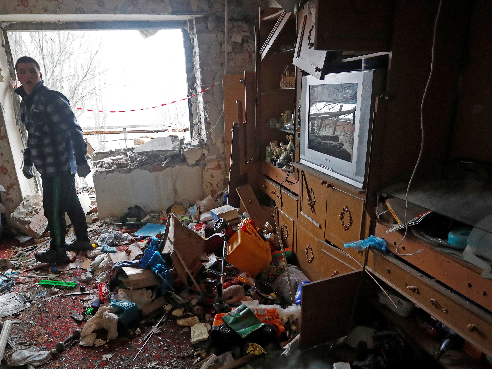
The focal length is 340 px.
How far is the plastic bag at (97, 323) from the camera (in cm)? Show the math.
Edge pixels: (113, 308), (80, 344)
Real span ≈ 30.4 cm
Span in pixels = √((113 − 80)² + (344 − 308)²) = 49 px
Depth = focal length × real span ÷ span in pixels = 340 × 30.4 ÷ 49 = 210.9 cm
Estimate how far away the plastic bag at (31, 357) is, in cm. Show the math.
Edge pixels: (6, 356), (51, 357)
Real span ≈ 25.8 cm
Span in pixels = √((51 − 6)² + (357 − 356)²) = 45 px
Depth = focal length × real span ÷ span in pixels = 340 × 25.8 ÷ 45 = 194.9 cm
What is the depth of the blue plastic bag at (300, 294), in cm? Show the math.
Edge pixels: (306, 280), (295, 304)
Real span ≈ 16.8 cm
Span in pixels = √((306 − 295)² + (304 − 280)²) = 26 px
Depth = focal length × real span ÷ span in pixels = 340 × 16.8 ÷ 26 = 219.7 cm
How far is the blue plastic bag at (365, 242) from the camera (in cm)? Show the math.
Edge pixels: (344, 243), (386, 243)
Real span ≈ 20.2 cm
Span in pixels = 386 − 344 = 42 px
Depth = focal length × real span ÷ span in pixels = 340 × 20.2 ÷ 42 = 163.5 cm
